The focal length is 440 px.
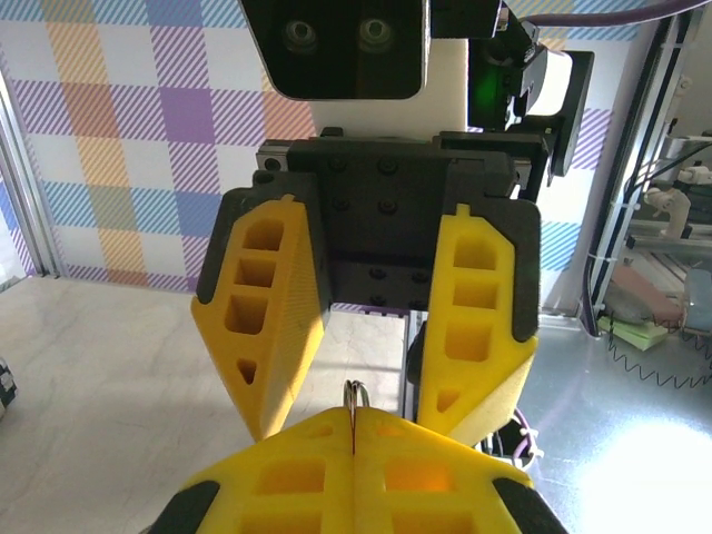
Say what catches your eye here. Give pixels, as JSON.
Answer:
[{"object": "silvery keyring", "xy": [354, 396]}]

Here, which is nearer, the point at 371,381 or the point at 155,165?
the point at 371,381

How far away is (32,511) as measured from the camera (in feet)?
1.37

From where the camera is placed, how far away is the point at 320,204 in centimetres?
14.9

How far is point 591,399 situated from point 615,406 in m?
0.03

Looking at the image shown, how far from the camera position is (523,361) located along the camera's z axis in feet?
0.32

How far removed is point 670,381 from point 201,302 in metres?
0.70

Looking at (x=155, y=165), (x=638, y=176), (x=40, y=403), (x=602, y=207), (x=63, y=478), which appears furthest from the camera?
(x=155, y=165)

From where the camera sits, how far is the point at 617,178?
2.082 feet

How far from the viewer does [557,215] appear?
0.70m

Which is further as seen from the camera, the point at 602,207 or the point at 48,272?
the point at 48,272

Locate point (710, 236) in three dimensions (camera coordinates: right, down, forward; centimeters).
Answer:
(89.5, -8.0, 107.2)

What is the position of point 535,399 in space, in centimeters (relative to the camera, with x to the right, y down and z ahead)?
(24.3, 17.2, 56.8)

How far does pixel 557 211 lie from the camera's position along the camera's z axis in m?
0.69

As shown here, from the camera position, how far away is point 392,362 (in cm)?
63.4

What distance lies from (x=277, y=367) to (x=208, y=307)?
24mm

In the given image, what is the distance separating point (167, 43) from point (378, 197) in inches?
27.30

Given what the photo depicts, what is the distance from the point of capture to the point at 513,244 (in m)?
0.11
